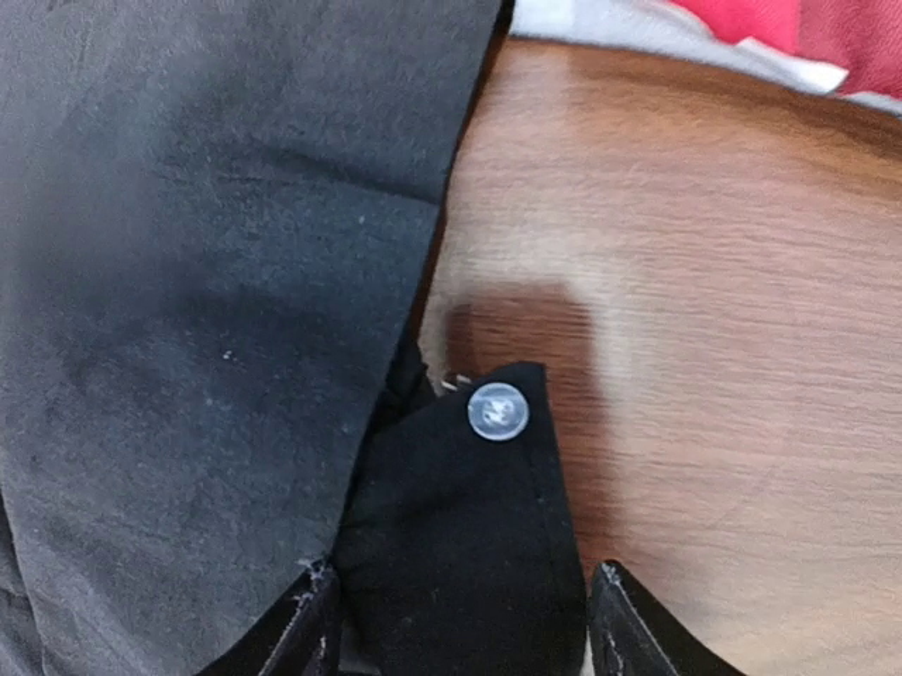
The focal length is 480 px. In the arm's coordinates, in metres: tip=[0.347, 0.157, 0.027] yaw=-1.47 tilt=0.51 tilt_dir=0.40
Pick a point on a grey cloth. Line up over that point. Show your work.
Grey cloth: at (223, 169)
Where the gripper would land: (465, 590)
Gap right in the picture ≈ -0.067 m
Gap up in the picture ≈ 0.103 m
Picture right, in the arm's axes = (cos(yaw), sin(yaw)) = (cos(-1.47), sin(-1.47)) = (0.101, -0.995)
Picture up, in the arm's axes = (-sin(yaw), cos(yaw)) = (0.995, 0.101)
Move = gap right * picture right + gap up * picture up = -0.067 * (0.101, -0.995) + 0.103 * (0.995, 0.101) = (0.096, 0.077) m
Target = tip + move = (0.347, 0.157) + (0.096, 0.077) = (0.443, 0.234) m
Distance to move = sqrt(0.096^2 + 0.077^2) = 0.123 m
Lined up before the move (within 0.02 m)? 0.123 >= 0.02, so no
